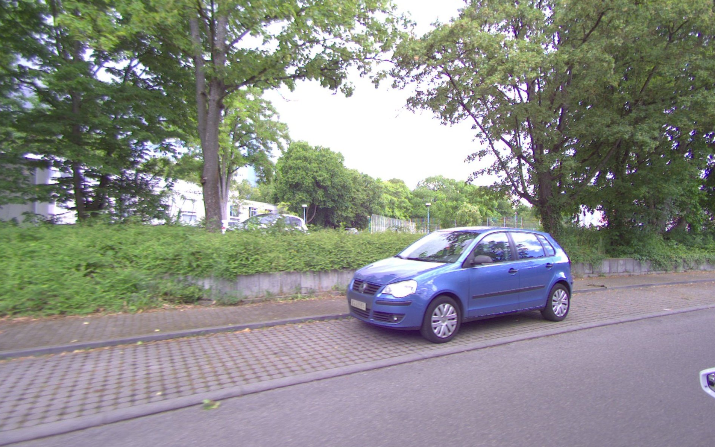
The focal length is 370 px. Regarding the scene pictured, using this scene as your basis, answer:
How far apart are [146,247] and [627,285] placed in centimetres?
1117

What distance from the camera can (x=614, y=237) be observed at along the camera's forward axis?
13005mm

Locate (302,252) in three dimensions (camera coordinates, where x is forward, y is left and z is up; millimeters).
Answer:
(7554, 1128, -565)

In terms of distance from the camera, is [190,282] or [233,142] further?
[233,142]

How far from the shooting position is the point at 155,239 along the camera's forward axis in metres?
7.54

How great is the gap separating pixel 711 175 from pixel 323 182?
148 feet

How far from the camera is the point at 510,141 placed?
12922 mm

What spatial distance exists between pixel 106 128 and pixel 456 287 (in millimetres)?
10114

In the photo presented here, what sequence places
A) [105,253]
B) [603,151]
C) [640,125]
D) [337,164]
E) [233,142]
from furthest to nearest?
[337,164] > [233,142] > [603,151] > [640,125] > [105,253]

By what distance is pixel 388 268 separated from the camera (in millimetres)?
4912

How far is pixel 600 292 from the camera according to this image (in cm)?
814

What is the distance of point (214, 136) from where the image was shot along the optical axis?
1015 centimetres

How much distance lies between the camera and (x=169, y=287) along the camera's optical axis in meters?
6.42

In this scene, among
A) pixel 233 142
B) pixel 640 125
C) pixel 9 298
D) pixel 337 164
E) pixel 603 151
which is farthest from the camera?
pixel 337 164

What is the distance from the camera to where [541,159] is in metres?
11.0

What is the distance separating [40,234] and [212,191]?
13.4 ft

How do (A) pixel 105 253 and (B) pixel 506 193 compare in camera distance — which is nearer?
(A) pixel 105 253

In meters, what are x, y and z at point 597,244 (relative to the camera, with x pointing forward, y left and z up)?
(12.03, -7.80, -0.66)

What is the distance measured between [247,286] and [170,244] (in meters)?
1.97

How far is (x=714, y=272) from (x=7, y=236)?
18.5 metres

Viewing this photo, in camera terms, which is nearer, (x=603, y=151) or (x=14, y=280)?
(x=14, y=280)

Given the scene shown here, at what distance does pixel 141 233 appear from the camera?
318 inches

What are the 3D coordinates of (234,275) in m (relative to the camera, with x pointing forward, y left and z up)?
(6.68, 2.22, -0.90)
